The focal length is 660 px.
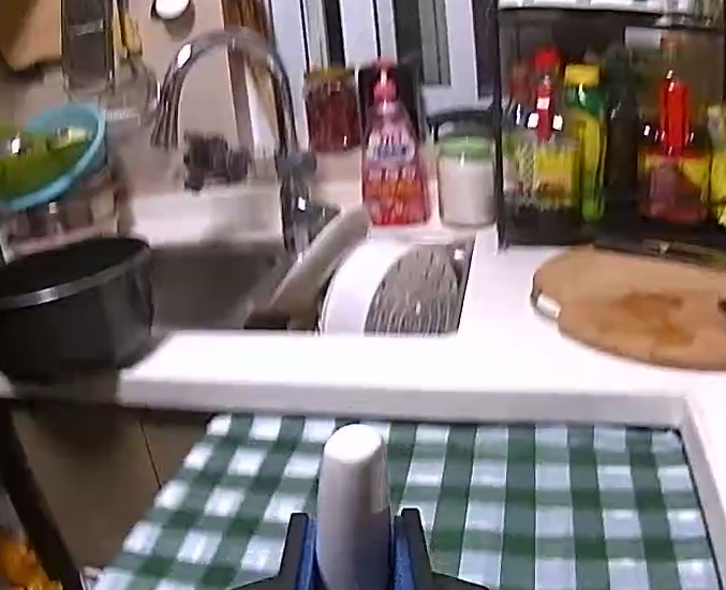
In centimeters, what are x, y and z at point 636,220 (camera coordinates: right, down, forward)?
(41.1, -12.0, 93.3)

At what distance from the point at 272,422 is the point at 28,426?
36.8 centimetres

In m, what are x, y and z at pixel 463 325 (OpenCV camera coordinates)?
(0.114, 0.034, 0.741)

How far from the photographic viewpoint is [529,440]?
601 mm

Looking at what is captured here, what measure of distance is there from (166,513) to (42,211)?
76.4 centimetres

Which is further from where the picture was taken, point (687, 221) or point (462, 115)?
point (462, 115)

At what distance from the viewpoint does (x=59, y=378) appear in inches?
26.68

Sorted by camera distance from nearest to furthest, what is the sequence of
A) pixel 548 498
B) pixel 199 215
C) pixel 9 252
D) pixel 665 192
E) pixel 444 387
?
pixel 548 498
pixel 444 387
pixel 665 192
pixel 9 252
pixel 199 215

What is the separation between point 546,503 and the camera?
519 mm

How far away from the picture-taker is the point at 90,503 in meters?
0.813

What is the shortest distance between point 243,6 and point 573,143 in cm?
64.6

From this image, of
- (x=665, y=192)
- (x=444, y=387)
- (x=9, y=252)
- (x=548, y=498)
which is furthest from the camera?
(x=9, y=252)

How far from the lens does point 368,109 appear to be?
1107 mm

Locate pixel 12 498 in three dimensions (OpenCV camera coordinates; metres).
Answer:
(-0.491, 0.272, 0.795)

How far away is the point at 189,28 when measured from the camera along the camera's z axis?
111.9 centimetres

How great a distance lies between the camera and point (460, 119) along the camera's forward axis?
1128 mm

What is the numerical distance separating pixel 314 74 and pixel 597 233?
55.7 cm

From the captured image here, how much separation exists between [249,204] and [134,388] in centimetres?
59.1

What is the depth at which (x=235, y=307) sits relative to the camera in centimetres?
89.9

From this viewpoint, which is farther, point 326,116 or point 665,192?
point 326,116

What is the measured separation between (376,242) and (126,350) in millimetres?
333

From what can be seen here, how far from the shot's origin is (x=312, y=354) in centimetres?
70.5

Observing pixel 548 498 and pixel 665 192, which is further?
pixel 665 192
